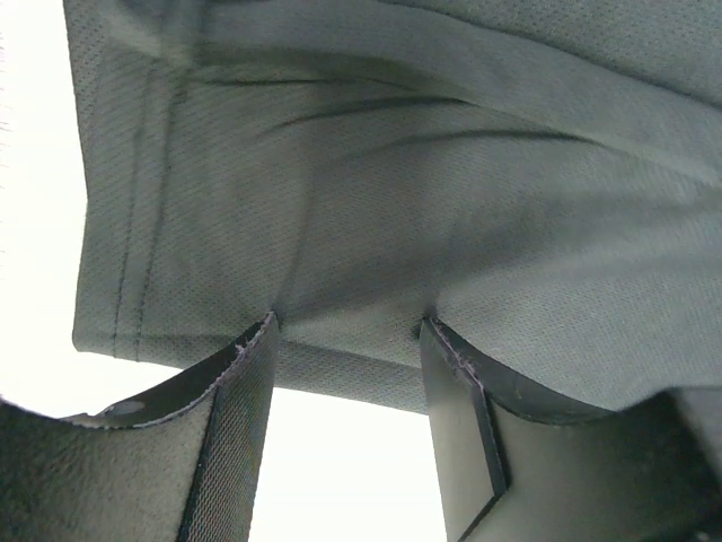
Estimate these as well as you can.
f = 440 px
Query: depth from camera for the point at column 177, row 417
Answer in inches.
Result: 2.7 in
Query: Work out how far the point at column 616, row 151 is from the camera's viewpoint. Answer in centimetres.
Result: 12.6 cm
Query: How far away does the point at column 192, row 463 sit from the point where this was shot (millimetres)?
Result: 71 mm
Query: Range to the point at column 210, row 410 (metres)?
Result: 0.080 m
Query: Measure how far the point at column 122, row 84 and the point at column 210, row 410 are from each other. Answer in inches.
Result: 3.4 in
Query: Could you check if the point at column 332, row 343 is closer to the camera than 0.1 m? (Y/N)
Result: N
